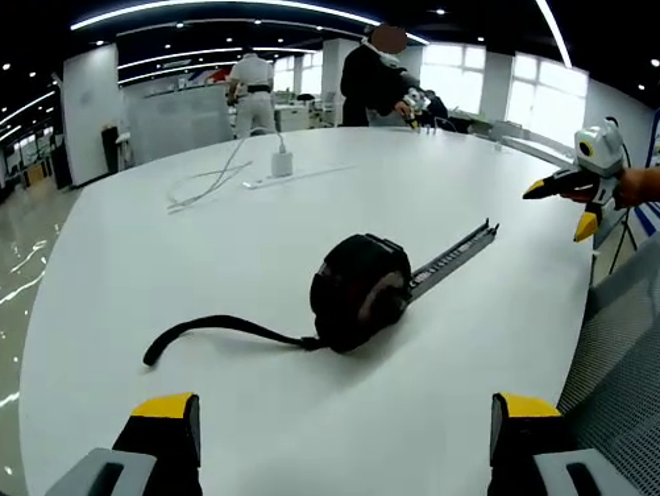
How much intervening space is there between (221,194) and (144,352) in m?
0.376

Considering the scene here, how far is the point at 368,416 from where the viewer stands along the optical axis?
0.169m

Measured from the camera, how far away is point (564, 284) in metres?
0.297

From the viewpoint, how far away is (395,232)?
39.8cm

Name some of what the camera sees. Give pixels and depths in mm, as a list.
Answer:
- case (358, 290): 187 mm

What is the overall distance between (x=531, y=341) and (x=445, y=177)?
0.538m

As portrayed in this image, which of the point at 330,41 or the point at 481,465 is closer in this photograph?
the point at 481,465

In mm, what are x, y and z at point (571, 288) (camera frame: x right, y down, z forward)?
(348, 51, 288)

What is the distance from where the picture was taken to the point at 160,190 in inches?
22.21

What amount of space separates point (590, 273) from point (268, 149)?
0.912 m

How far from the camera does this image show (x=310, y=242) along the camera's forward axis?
370 millimetres

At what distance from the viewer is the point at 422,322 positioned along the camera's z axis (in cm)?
24.8

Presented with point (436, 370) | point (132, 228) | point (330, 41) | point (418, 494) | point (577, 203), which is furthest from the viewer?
point (330, 41)

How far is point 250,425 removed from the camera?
160 mm

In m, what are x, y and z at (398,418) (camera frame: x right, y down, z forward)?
(0.047, 0.120, 0.166)

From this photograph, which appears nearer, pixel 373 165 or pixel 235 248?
pixel 235 248

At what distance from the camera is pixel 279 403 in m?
0.177

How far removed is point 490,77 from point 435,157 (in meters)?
5.069
